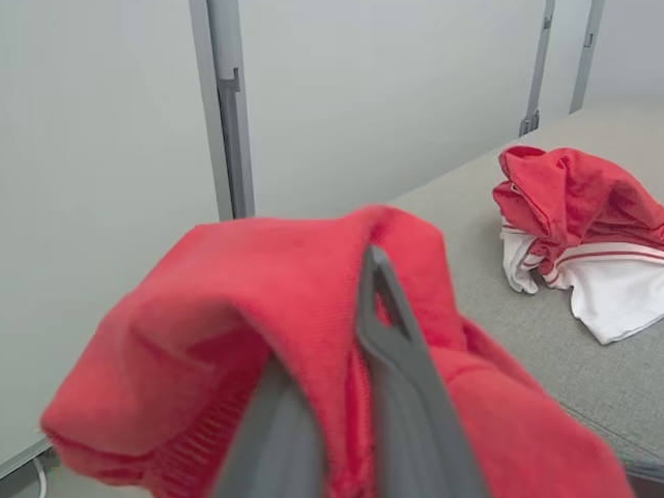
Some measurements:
[INFO] the spot at (403, 90) vs the spot at (325, 479) nearer camera: the spot at (325, 479)
[INFO] depth of the spot at (336, 325): 7.7 cm
[INFO] depth reading for the spot at (343, 170): 97.8 cm
[INFO] viewer distance to the spot at (80, 326): 68.9 cm
[INFO] the spot at (75, 86) to the spot at (315, 35) straight line: 38.3 cm
[INFO] distance camera to the spot at (75, 86): 58.0 cm
